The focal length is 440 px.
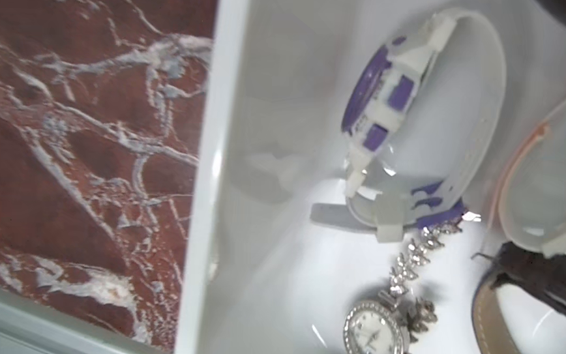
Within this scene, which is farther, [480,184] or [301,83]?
[480,184]

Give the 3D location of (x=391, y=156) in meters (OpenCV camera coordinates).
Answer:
(0.036, -0.007, 0.141)

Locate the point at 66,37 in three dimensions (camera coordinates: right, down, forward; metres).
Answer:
(-0.079, -0.049, 0.184)

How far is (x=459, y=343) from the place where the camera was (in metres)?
0.16

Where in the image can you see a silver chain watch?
(377,333)

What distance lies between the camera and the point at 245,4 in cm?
8.2

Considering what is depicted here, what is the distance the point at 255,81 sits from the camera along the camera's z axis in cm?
9.4

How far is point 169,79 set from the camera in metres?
0.17

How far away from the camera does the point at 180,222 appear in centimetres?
19.2

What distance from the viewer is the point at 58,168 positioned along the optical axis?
0.21 metres

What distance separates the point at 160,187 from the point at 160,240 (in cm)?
2.3

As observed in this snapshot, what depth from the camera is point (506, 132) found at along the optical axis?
12.6 cm

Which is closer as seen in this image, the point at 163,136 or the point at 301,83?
the point at 301,83

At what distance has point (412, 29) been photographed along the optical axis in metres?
0.13

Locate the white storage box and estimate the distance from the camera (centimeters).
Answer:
[216, 122], 9.2 centimeters

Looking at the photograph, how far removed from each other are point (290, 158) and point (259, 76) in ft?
0.10

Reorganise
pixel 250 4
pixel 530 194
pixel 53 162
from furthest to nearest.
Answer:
pixel 53 162
pixel 530 194
pixel 250 4

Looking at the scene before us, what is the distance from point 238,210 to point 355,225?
46 millimetres

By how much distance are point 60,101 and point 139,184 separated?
0.04 m
